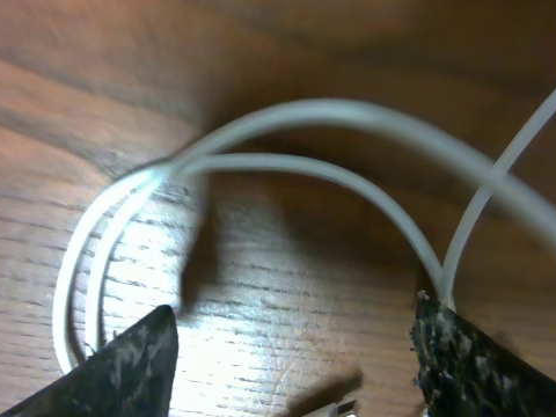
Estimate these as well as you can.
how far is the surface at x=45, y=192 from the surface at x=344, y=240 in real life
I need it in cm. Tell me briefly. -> About 7.7 cm.
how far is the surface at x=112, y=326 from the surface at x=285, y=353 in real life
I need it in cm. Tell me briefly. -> About 5.0 cm.
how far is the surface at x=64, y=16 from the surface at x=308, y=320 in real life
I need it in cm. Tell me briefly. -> About 9.5 cm.
